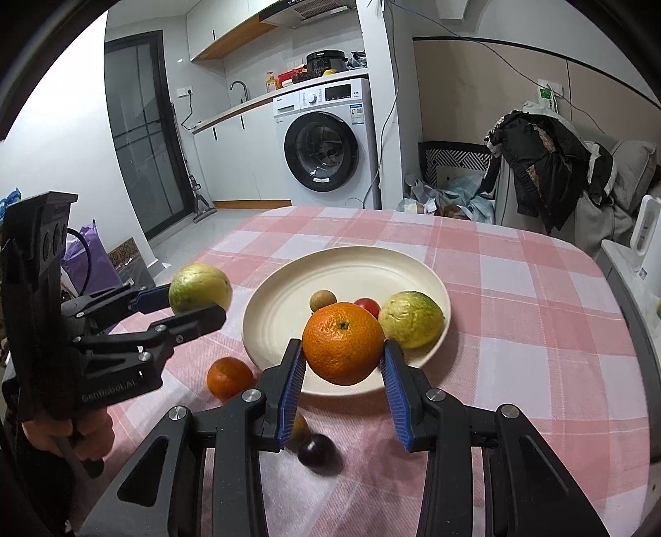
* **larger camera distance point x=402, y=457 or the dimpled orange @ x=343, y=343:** point x=402, y=457
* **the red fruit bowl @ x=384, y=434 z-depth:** not in the image
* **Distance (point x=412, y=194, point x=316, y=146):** 67 centimeters
